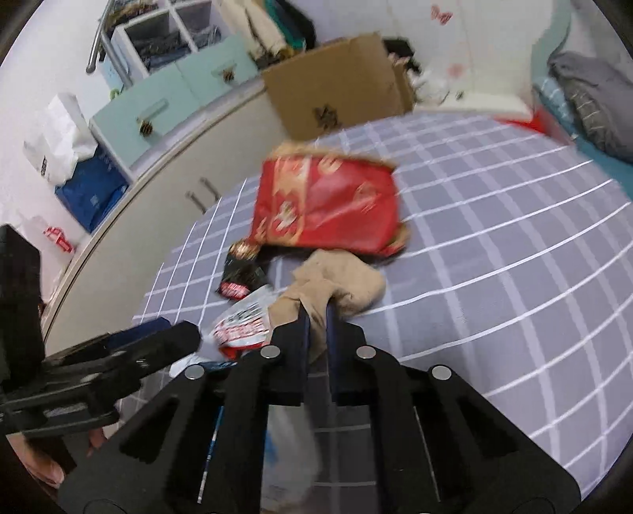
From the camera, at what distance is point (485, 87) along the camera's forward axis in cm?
93.8

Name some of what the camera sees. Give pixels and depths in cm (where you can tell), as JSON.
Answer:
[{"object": "brown paper", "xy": [340, 280]}, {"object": "clear plastic bag", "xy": [289, 447]}, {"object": "red bag", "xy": [328, 205], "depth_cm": 17.1}]

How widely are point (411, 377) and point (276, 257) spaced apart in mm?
160

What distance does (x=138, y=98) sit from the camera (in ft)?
1.778

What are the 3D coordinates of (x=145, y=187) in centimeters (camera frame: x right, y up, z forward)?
(-51.3, 16.9, 57.9)

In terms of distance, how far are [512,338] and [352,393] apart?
101mm

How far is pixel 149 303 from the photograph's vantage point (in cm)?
24.4

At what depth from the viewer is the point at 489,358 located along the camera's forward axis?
0.308ft

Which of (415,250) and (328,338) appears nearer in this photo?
(328,338)

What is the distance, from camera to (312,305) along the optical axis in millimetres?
111

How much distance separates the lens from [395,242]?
0.508 feet

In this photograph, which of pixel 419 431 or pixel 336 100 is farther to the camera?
pixel 336 100

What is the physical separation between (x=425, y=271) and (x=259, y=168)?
3.010 ft

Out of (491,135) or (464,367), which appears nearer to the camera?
(464,367)

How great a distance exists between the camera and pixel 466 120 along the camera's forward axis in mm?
246

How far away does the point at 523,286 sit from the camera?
0.107 meters

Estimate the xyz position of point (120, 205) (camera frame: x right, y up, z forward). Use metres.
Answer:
(-0.564, 0.112, 0.517)

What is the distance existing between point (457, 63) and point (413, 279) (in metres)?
1.487
